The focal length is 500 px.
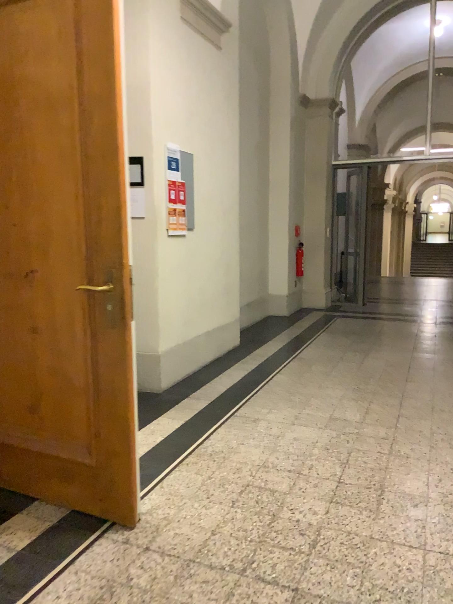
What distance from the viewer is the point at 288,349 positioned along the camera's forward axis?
16.3 ft

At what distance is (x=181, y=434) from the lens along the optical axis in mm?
3025

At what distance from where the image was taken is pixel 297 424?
317cm

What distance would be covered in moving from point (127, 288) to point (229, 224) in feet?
9.95

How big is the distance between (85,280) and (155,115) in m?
1.92

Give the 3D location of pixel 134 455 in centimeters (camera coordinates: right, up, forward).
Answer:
(-40, -71, 221)

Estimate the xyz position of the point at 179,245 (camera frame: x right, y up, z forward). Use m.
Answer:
(-0.37, 0.40, 3.98)

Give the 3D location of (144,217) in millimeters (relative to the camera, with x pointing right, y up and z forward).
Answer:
(-570, 547, 3498)

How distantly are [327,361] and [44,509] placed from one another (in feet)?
9.73

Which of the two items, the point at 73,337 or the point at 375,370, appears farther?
the point at 375,370

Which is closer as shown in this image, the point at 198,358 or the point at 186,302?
the point at 186,302

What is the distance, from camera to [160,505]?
7.34 ft

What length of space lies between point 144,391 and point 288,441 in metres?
1.25

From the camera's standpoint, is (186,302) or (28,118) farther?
(186,302)

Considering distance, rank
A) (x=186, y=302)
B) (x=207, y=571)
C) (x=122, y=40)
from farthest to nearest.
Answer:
1. (x=186, y=302)
2. (x=122, y=40)
3. (x=207, y=571)

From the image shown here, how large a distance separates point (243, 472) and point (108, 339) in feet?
3.46

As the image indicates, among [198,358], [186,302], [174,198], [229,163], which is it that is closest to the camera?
[174,198]

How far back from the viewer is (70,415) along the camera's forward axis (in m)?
2.19

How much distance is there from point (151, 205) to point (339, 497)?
227 centimetres

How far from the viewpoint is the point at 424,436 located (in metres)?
2.97

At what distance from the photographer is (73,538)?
2.01 metres

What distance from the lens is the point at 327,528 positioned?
6.76 feet

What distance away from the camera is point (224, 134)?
4.69 m
